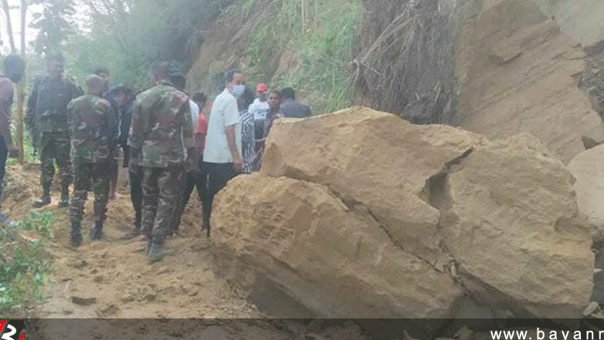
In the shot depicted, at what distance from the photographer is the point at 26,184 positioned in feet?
26.7

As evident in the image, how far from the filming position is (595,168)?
15.8 ft

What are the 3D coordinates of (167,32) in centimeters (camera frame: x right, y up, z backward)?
(-288, 296, -1420)

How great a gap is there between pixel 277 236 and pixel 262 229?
141mm

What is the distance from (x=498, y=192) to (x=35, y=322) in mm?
2798

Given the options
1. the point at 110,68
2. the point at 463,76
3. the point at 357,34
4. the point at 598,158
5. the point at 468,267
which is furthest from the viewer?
the point at 110,68

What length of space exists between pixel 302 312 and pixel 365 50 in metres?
3.60

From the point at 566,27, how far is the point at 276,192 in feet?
15.2

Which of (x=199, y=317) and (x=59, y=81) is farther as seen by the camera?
(x=59, y=81)

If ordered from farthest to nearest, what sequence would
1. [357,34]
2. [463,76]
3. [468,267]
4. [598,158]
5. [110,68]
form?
[110,68] > [357,34] > [463,76] > [598,158] > [468,267]

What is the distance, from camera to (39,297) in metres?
3.83

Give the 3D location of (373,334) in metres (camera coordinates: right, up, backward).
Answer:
(0.43, -0.99, -4.02)

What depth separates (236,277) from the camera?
454 centimetres

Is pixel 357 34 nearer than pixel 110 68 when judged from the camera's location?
Yes

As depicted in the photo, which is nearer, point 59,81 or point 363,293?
point 363,293

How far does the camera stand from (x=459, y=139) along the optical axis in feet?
13.9

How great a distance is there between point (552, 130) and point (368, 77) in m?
1.92

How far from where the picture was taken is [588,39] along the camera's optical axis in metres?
6.87

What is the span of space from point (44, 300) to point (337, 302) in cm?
178

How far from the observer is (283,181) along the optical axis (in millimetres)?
4081

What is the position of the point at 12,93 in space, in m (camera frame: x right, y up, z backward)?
(-2.56, 0.68, -5.86)

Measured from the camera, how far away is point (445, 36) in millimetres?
6282

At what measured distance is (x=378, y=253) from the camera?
3862 millimetres
